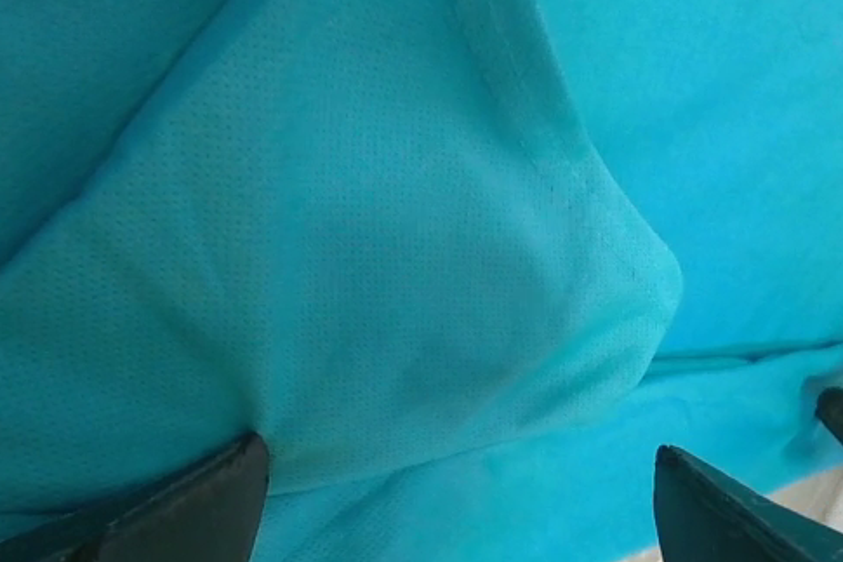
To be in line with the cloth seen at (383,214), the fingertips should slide 1.6cm to the left.
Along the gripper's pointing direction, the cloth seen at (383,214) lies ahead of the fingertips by 3.9cm.
